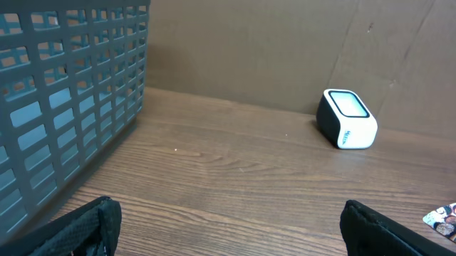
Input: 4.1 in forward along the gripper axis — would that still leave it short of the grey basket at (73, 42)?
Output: Yes.
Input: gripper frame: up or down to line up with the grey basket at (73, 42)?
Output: Up.
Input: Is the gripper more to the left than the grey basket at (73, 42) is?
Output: No.
